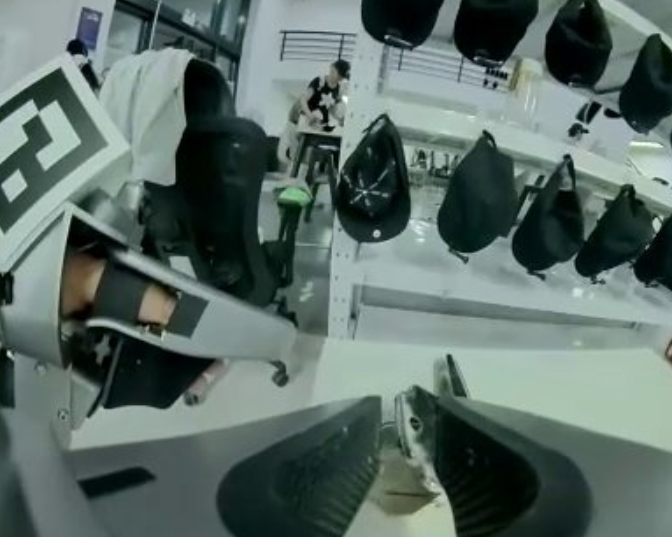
Which is farther from the spot the photo was taken from, the point at 513,341 or the point at 564,300?
point at 513,341
What's the range from the camera to the point at 493,267? In centimeters, please. Number only.
66.3
How far off is the point at 299,86 from the point at 513,341? In centimeters, please. Number only.
530.4
Which sits in front relative to the camera, the point at 330,37 or the point at 341,199?
point at 341,199
Is it the case that the point at 504,185 lies farther from the camera than the point at 299,86?
No
